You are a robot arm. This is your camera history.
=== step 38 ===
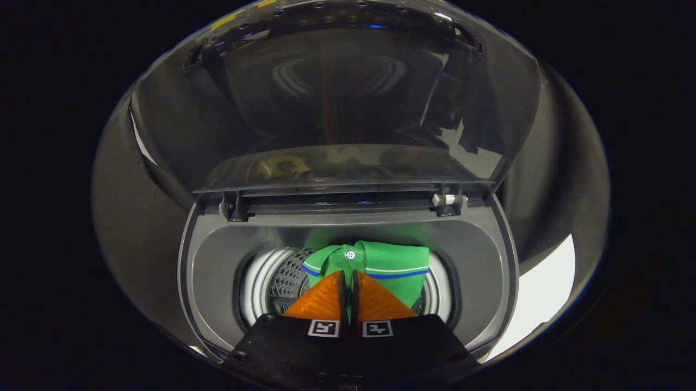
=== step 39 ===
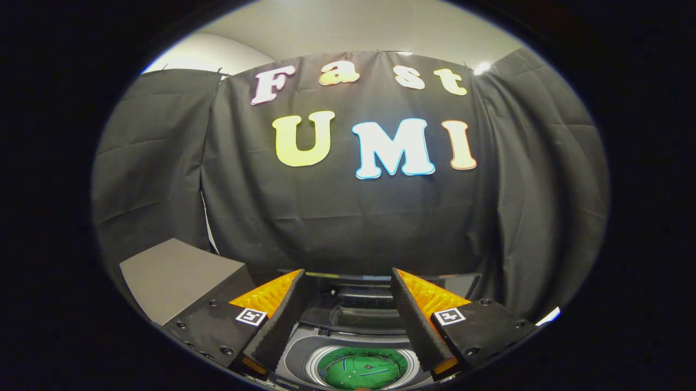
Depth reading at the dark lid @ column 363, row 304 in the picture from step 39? About 0.256 metres.
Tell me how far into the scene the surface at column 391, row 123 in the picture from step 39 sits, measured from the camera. About 0.773 metres.
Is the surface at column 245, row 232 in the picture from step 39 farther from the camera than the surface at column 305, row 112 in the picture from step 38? Yes.
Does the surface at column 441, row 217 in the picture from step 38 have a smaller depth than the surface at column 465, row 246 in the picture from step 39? Yes.
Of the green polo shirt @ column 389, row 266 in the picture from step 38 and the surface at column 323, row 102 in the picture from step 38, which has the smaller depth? The surface at column 323, row 102 in the picture from step 38.
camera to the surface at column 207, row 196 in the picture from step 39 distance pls About 0.762 metres.
